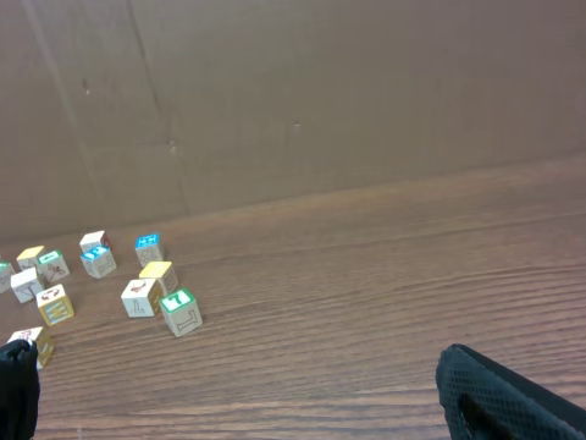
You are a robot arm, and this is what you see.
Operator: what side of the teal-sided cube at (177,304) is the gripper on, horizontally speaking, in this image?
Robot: right
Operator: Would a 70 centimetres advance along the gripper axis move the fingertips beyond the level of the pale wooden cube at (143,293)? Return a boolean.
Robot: true
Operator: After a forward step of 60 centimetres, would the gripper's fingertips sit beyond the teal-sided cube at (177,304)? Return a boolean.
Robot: true
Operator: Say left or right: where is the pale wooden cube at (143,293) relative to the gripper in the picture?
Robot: left
